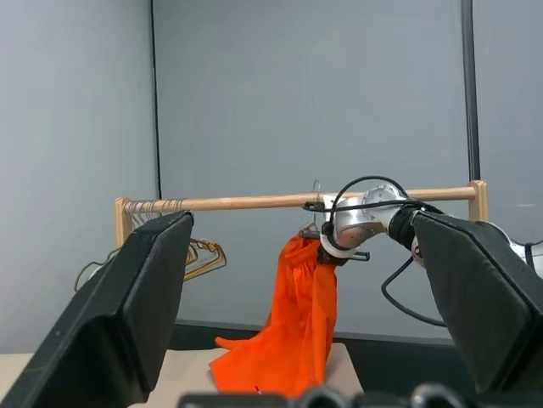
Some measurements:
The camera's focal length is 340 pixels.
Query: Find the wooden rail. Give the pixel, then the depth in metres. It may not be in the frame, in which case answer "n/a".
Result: x=254, y=202, 0.700 meters
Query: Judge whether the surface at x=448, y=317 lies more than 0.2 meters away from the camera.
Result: no
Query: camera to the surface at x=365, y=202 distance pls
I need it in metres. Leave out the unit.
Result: 0.491
